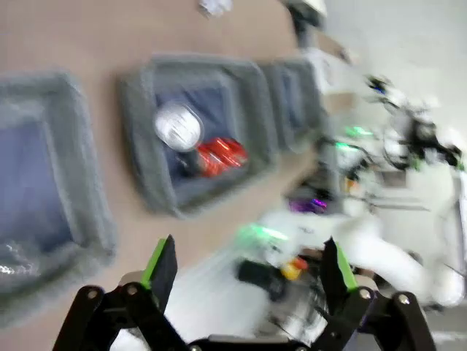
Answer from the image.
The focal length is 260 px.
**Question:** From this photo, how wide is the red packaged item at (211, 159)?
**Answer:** 60 millimeters.

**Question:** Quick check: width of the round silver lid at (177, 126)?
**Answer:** 64 millimeters.

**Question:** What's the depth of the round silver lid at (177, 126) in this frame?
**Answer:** 308 millimeters.

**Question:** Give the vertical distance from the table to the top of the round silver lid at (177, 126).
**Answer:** 115 millimeters.

